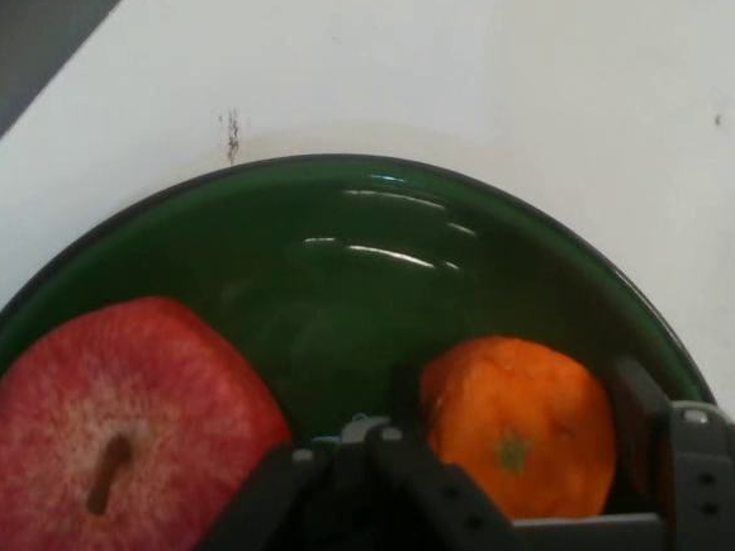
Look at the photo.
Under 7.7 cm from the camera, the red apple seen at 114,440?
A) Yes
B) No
B
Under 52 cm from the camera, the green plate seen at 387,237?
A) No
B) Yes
B
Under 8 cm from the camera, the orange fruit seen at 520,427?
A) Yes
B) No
B
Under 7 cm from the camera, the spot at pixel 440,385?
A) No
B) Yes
A
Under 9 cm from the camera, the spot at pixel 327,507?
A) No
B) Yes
A
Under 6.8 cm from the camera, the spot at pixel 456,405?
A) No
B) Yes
A
